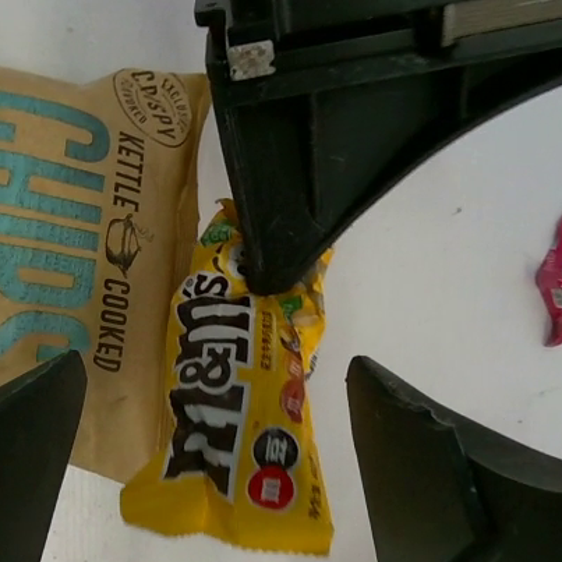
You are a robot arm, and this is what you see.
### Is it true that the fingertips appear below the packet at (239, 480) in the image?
no

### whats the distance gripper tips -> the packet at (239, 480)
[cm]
3.2

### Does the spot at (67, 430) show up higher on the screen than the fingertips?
no

